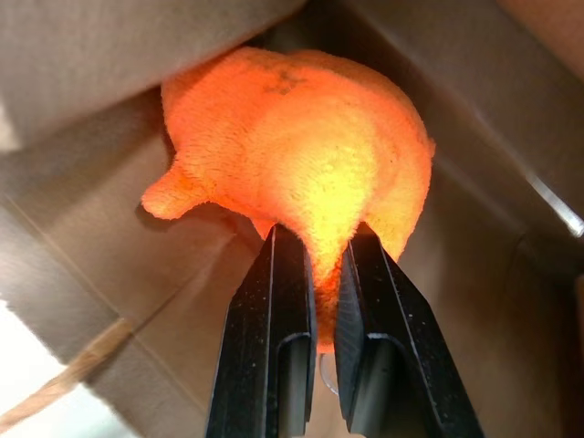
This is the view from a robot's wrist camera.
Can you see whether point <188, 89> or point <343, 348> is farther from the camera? point <188, 89>
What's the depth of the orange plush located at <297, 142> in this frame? ~86 millimeters
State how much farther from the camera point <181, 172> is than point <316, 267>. ~29 millimeters
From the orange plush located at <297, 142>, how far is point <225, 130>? ~24 millimeters
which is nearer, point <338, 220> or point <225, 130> point <338, 220>
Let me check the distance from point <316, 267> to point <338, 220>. ~11 millimeters
